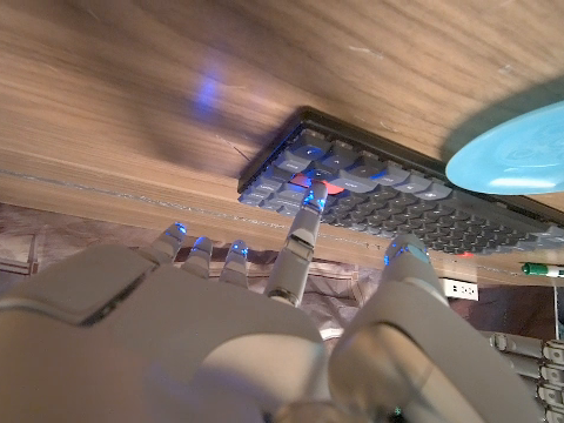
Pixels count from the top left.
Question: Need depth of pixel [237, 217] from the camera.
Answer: 14.7 inches

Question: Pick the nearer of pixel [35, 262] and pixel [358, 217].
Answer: Pixel [358, 217]

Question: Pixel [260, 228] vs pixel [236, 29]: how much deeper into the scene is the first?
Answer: 13.1 inches

